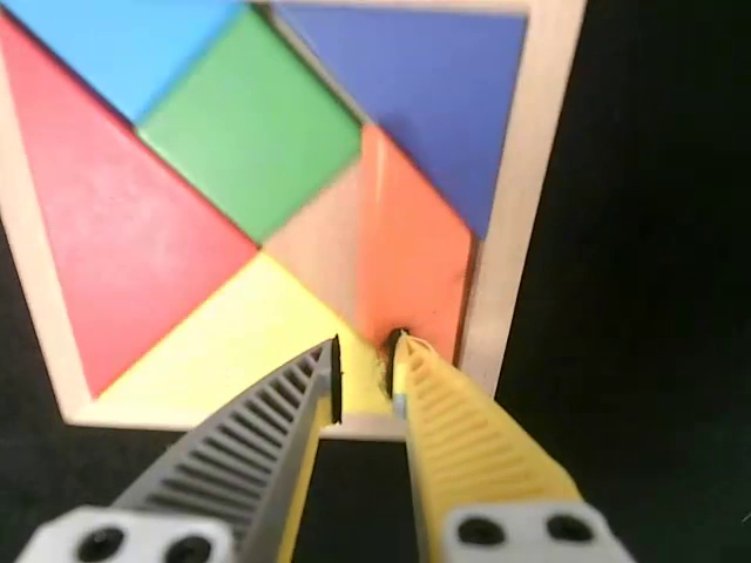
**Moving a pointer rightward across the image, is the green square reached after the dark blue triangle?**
no

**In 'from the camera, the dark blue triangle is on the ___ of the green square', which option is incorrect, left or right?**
left

